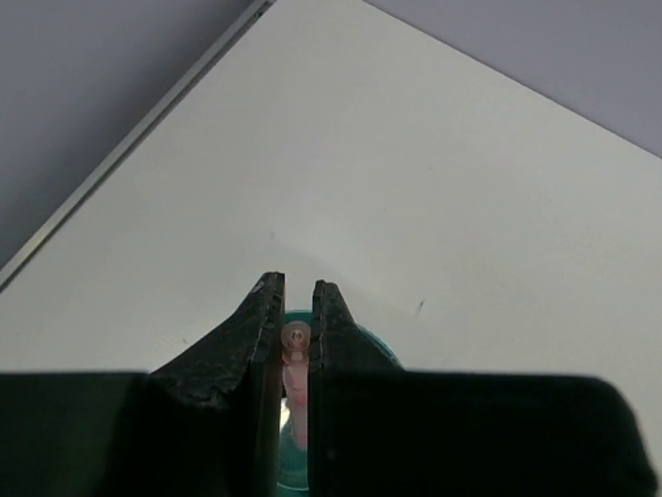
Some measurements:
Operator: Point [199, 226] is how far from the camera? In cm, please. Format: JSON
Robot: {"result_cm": 46.0}
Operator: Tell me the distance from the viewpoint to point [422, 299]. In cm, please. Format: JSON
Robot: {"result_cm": 44.7}
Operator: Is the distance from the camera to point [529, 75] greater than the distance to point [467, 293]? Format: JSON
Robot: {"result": true}
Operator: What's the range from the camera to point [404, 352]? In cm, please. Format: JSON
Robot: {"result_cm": 43.0}
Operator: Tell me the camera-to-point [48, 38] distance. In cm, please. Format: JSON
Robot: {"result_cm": 39.9}
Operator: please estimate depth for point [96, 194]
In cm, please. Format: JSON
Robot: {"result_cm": 46.5}
